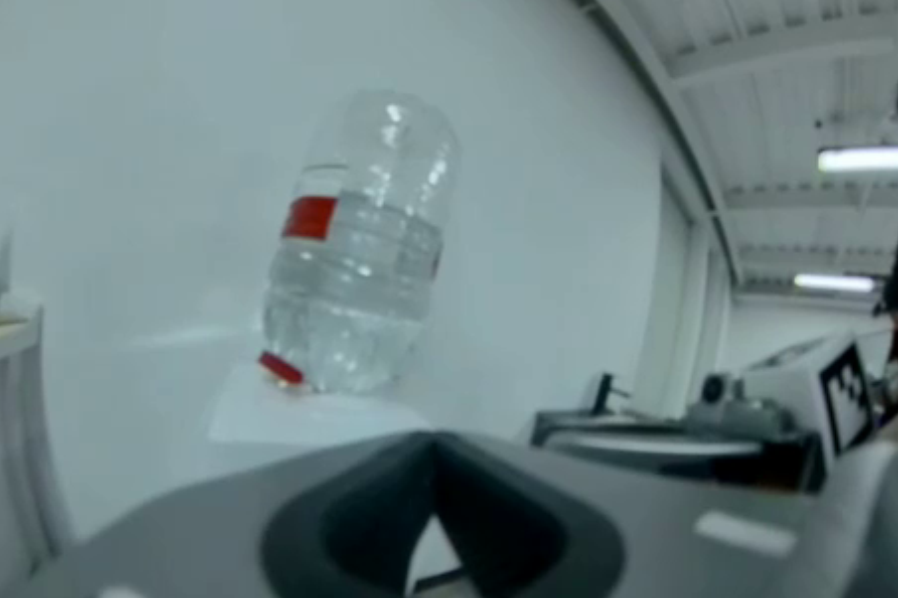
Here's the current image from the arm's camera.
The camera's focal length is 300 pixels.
Q1. how wide the bottle seen at 360,243 is?
A1. The bottle seen at 360,243: about 21.1 centimetres.

